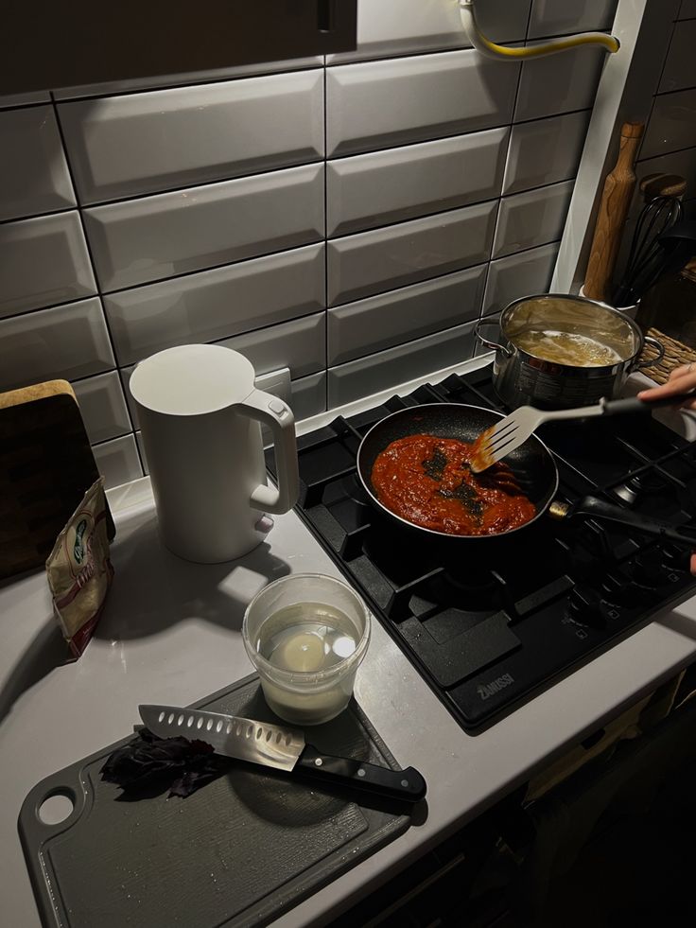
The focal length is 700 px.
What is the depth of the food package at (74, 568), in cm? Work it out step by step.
Endpoints: (99, 479), (74, 657)
Real size ≈ 19.2 cm
Size in pixels = √((99 − 74)² + (657 − 479)²) = 180 px
Depth = focal length × real size ÷ size in pixels = 700 × 19.2 ÷ 180 = 74.7 cm
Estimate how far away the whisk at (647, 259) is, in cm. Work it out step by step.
Endpoints: (668, 196), (633, 305)
Real size ≈ 18.7 cm
Size in pixels = √((668 − 633)² + (305 − 196)²) = 114 px
Depth = focal length × real size ÷ size in pixels = 700 × 18.7 ÷ 114 = 114.8 cm
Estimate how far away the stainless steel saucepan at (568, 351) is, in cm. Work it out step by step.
Endpoints: (493, 364), (663, 347)
Real size ≈ 25.7 cm
Size in pixels = √((663 − 493)² + (364 − 347)²) = 171 px
Depth = focal length × real size ÷ size in pixels = 700 × 25.7 ÷ 171 = 105.2 cm
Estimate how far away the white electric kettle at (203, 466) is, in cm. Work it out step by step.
Endpoints: (213, 345), (213, 563)
Real size ≈ 24.3 cm
Size in pixels = 563 − 345 = 218 px
Depth = focal length × real size ÷ size in pixels = 700 × 24.3 ÷ 218 = 78.0 cm
